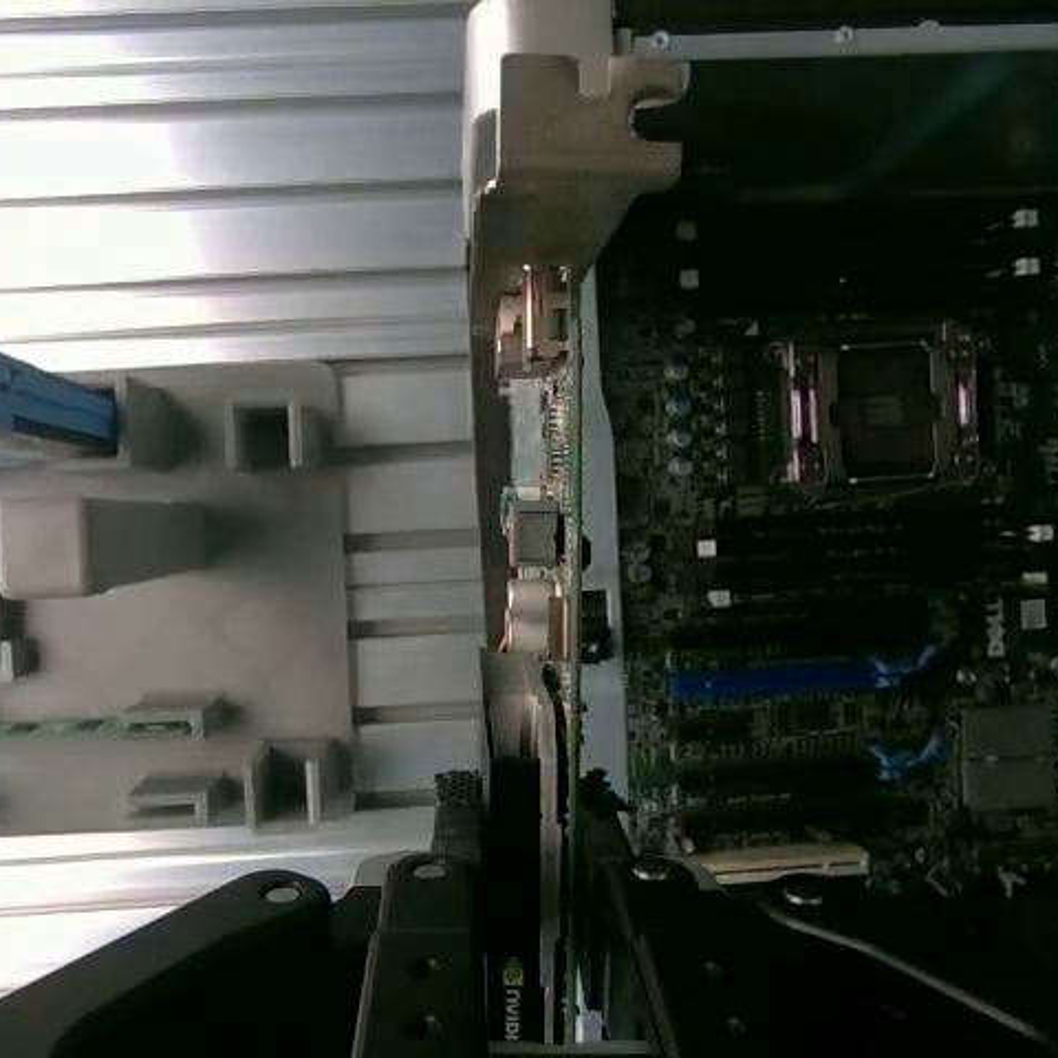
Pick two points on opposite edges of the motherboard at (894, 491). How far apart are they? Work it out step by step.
Real size ≈ 30.7 cm
Edge pixels: (894, 203), (894, 891)
Size in the image = 891 - 203 = 688 px
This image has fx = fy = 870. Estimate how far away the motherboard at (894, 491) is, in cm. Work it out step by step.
Depth = focal length · real size / size in the image = 870 · 30.7 / 688 = 38.8 cm
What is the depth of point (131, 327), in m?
0.395
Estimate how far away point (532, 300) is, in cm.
14.3
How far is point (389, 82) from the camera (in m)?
0.393
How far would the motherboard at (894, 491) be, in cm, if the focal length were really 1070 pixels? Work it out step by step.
Depth = focal length · real size / size in the image = 1070 · 30.7 / 688 = 47.7 cm
